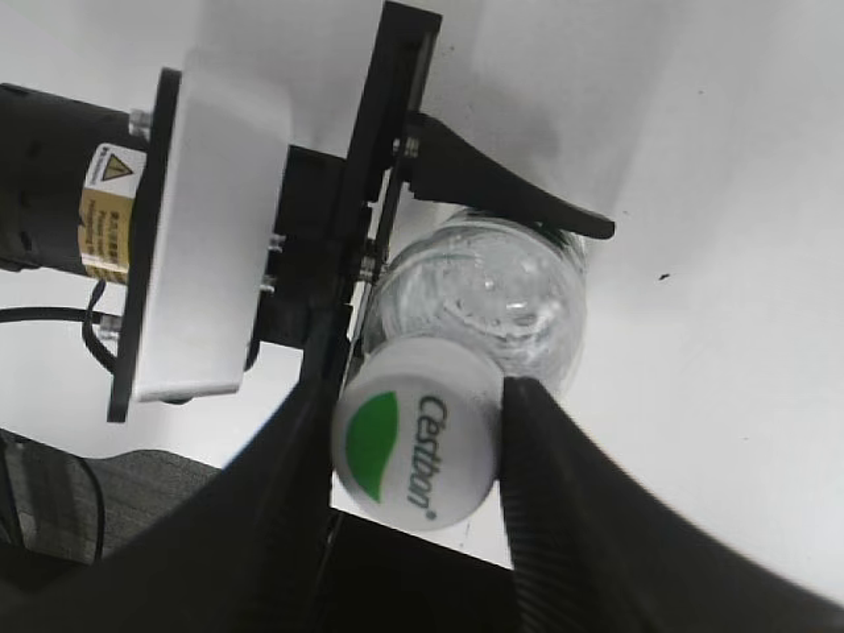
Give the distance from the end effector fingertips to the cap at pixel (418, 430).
about 0.015 m

